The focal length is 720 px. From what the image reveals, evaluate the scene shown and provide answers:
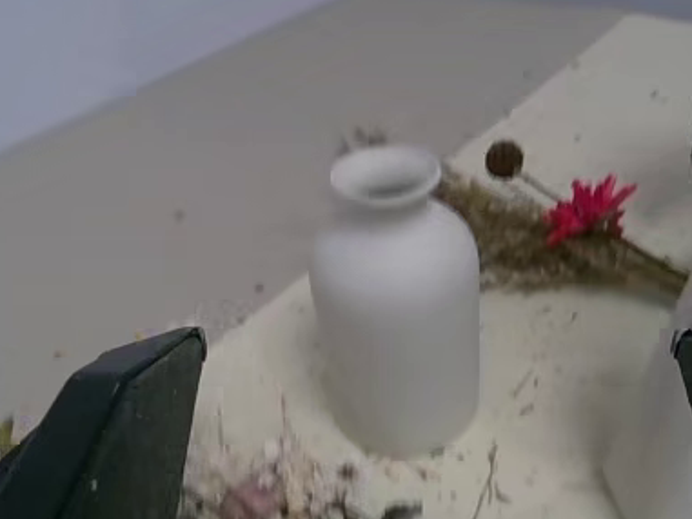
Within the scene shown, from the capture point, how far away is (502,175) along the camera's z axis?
0.466 meters

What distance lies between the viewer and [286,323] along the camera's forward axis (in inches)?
16.89

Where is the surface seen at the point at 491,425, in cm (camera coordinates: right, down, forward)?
(7.2, 8.3, 34.8)

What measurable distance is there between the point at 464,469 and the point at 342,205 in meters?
0.138

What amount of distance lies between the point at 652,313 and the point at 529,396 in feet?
0.323

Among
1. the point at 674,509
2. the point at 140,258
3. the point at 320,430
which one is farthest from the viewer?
the point at 140,258

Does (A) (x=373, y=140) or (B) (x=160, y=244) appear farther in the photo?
(A) (x=373, y=140)

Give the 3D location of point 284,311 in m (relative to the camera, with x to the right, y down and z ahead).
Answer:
(-0.038, 0.032, 0.439)

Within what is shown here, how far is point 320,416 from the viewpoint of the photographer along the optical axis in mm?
365

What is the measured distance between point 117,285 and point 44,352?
69 millimetres

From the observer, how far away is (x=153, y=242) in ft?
1.712

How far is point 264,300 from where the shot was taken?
45.0 centimetres

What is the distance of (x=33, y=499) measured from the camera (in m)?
0.062

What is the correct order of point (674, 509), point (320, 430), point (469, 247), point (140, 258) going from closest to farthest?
point (674, 509) → point (469, 247) → point (320, 430) → point (140, 258)

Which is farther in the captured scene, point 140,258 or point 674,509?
point 140,258

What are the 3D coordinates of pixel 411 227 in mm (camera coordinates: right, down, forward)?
(26, -12, 285)

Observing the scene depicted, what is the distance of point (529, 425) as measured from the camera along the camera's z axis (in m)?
0.344

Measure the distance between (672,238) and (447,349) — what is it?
229 mm

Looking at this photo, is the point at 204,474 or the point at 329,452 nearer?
the point at 204,474

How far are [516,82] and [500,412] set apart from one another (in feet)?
1.380

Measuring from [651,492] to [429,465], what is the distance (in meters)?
0.104

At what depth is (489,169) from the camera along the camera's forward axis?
46.8 centimetres

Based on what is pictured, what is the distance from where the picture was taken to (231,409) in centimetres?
37.6
